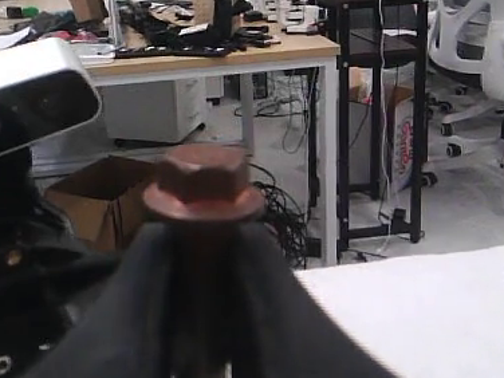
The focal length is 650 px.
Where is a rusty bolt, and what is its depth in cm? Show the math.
Pixel: (201, 184)
Opposite edges: (153, 183), (249, 183)
Apparent span = 249 - 153 = 96 px
Physical span ≈ 1.7 cm
Distance from the camera = focal length · physical span / apparent span = 650 · 1.7 / 96 = 11.5 cm
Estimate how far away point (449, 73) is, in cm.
248.6
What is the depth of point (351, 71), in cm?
246.3
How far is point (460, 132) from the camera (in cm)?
308.8
